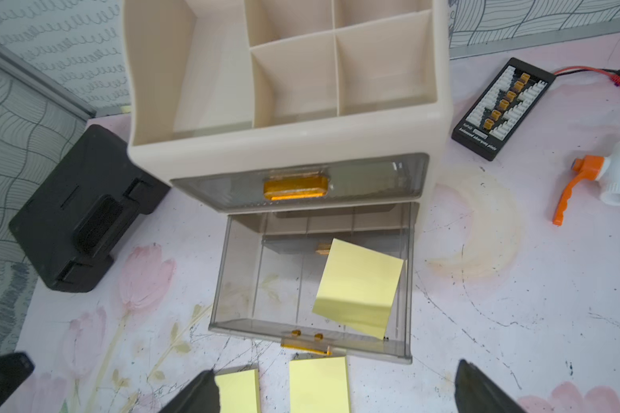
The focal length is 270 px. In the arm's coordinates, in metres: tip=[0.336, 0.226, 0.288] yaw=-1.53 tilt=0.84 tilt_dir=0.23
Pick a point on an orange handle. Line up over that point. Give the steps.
Orange handle: pixel (591, 167)
Where the gripper would land: (380, 350)
Gap right in the image ≈ 0.269 m
Gap up in the image ≈ 0.198 m
Image right, in the arm's axes = (cos(yaw), sin(yaw)) = (cos(-1.53), sin(-1.53)) = (0.041, -0.999)
Image up, in the arm's axes = (-sin(yaw), cos(yaw)) = (0.999, 0.041)
Move = gap right × image right + gap up × image up = 0.269 × (0.041, -0.999) + 0.198 × (0.999, 0.041) = (0.209, -0.261) m
New position = tip + move = (0.336, 0.226) + (0.209, -0.261) = (0.545, -0.035) m
Length of the move = √(0.209² + (-0.261)²) = 0.334 m
Lined up already (within 0.02 m)? 0.334 ≥ 0.02, so no
